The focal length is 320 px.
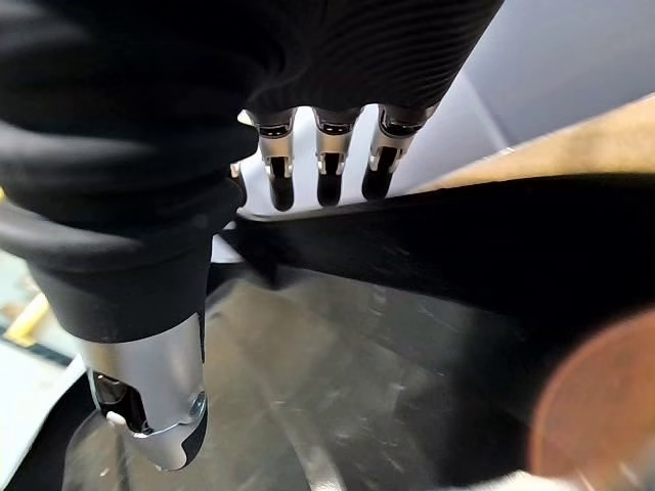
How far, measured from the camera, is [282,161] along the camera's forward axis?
0.487ft

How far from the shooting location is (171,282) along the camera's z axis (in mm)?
68

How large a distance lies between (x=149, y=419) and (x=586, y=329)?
0.155 m

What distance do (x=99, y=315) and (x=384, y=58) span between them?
8.2 centimetres

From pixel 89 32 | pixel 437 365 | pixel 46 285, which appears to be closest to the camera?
pixel 89 32

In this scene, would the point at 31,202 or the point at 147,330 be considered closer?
the point at 31,202

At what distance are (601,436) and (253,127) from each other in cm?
13.4

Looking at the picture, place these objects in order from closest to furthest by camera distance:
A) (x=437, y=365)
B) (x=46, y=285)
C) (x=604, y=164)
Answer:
(x=46, y=285)
(x=604, y=164)
(x=437, y=365)

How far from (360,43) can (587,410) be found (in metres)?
0.130

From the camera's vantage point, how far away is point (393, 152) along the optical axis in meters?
0.139

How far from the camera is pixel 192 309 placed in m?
0.077

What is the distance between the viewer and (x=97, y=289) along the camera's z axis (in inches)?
2.44

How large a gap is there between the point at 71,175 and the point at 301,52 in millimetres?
46

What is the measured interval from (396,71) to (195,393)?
10.0cm

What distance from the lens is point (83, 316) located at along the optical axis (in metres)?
0.066

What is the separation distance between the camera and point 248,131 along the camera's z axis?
0.063m

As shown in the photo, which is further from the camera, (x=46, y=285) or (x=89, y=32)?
(x=46, y=285)

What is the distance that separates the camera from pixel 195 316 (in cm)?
8.0

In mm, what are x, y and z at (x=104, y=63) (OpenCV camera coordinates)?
(-26, -25, 41)

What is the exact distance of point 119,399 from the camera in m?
0.082

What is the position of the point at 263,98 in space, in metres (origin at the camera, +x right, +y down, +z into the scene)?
(-0.013, -0.043, 0.086)

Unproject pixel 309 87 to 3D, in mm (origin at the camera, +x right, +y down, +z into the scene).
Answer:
(-1, -44, 81)
